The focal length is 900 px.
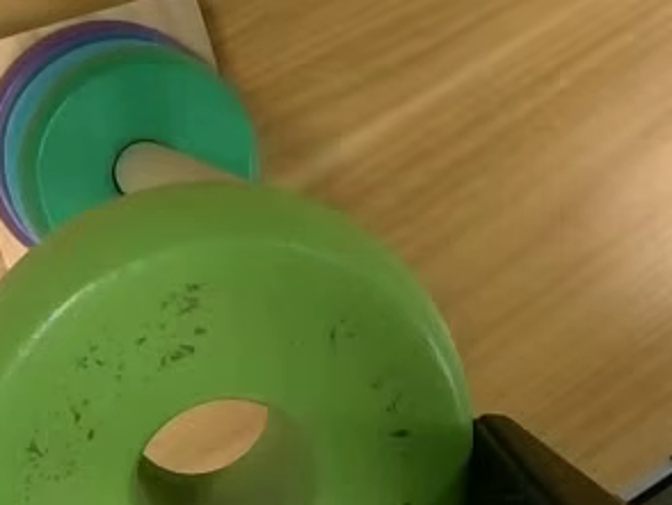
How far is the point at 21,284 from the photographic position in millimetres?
80

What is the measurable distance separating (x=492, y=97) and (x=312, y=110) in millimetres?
72

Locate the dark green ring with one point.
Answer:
(147, 92)

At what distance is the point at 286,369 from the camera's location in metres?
0.082

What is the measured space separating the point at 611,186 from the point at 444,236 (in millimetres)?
74

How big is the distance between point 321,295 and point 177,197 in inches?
0.65

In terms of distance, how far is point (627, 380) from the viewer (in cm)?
39.3

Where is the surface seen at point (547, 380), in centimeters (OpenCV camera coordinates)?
(8.3, 5.0, 37.8)

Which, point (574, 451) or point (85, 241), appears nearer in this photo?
point (85, 241)

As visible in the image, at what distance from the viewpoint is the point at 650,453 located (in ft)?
1.326

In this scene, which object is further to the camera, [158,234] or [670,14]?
[670,14]

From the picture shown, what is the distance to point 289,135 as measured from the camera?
0.319m

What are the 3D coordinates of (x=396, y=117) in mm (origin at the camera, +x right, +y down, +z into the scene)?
(22, -50, 332)

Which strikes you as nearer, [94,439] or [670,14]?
[94,439]

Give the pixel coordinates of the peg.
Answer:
(156,165)

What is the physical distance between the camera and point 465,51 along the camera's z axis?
33.7cm

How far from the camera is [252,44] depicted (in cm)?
30.7

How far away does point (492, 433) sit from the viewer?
0.090 metres

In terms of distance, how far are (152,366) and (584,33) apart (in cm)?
31.3
